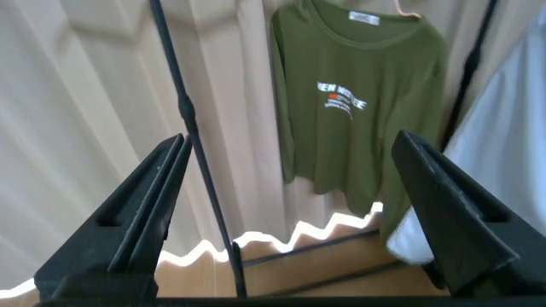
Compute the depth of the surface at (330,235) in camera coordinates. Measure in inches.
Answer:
49.7 inches
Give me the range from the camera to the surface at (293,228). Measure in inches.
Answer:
47.4 inches
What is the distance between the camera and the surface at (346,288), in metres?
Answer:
1.093 metres
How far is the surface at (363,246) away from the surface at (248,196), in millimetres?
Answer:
550 millimetres
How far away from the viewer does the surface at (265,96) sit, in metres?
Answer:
0.772 metres
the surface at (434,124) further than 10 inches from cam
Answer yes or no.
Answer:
Yes
